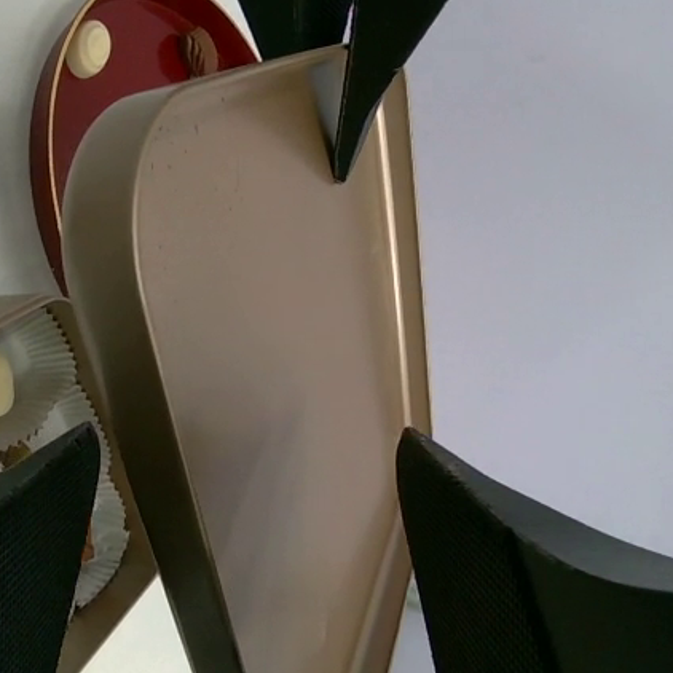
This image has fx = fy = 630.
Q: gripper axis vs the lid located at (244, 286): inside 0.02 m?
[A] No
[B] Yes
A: A
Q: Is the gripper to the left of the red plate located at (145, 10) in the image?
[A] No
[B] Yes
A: A
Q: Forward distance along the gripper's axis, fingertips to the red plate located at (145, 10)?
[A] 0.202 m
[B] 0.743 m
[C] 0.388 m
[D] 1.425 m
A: C
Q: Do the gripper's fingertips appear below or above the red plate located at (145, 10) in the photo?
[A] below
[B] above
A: A
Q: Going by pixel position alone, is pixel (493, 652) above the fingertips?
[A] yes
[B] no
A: B
